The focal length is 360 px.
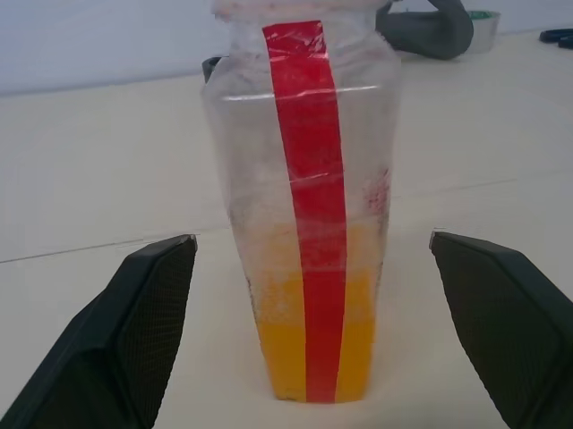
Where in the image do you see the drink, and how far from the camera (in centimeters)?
(311, 343), 12.5 centimeters

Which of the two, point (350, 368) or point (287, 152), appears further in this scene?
point (350, 368)

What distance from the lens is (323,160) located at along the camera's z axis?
8.8 cm

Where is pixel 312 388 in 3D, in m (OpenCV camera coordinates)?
(0.010, 0.068, 0.142)

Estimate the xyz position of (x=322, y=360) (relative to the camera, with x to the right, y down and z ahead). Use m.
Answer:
(0.013, 0.052, 0.131)

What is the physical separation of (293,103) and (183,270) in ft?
0.160

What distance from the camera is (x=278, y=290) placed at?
0.111 metres

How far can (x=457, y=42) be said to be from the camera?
46.6cm

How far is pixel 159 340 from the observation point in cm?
7.2

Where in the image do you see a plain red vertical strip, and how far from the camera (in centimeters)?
(312,206), 9.4 centimeters

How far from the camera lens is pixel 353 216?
0.097 metres

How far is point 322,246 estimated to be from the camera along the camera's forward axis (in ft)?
0.331

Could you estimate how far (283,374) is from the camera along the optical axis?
5.44 inches

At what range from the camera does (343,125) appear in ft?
0.276

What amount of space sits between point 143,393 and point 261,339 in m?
0.068

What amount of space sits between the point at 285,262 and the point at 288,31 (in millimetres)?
62

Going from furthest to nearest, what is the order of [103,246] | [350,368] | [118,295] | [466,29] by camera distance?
[466,29], [103,246], [350,368], [118,295]

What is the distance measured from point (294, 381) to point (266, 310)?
0.042m
